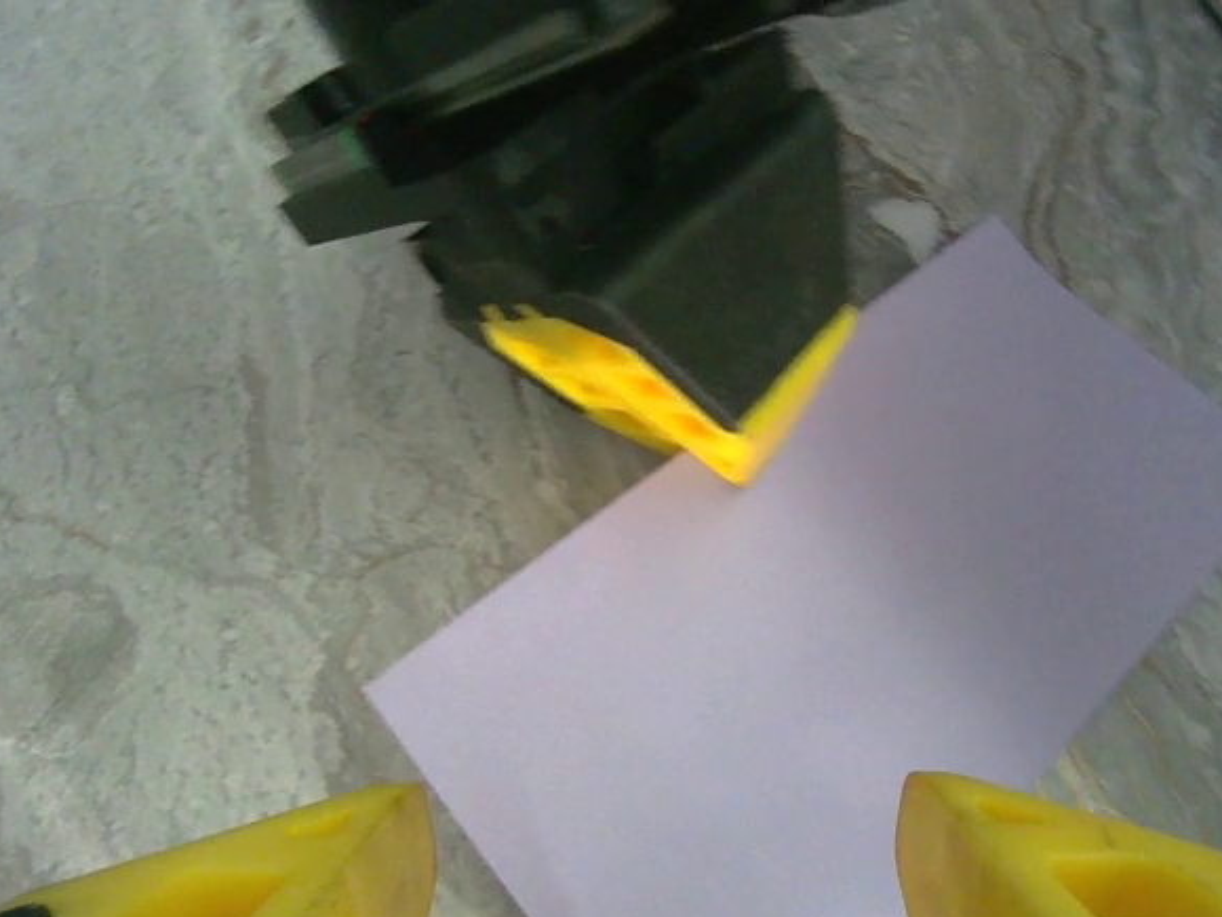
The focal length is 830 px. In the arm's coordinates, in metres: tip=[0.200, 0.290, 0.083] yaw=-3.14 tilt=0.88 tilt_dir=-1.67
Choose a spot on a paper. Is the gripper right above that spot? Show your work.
Paper: pixel (671, 728)
Where the gripper would land: (625, 846)
Offset right in the image ≈ 0.009 m
Offset up in the image ≈ 0.022 m
Image right, in the arm's axes = (cos(yaw), sin(yaw)) = (cos(-3.14), sin(-3.14)) = (-1.000, -0.002)
Image up, in the arm's axes = (-sin(yaw), cos(yaw)) = (0.002, -1.000)
Move = offset right × image right + offset up × image up = 0.009 × (-1.000, -0.002) + 0.022 × (0.002, -1.000) = (-0.009, -0.022) m
Target = tip + move = (0.200, 0.290) + (-0.009, -0.022) = (0.191, 0.268) m
Length of the move = √((-0.009)² + (-0.022)²) = 0.024 m
Lined up (within 0.02 m)? 0.024 ≥ 0.02, so no
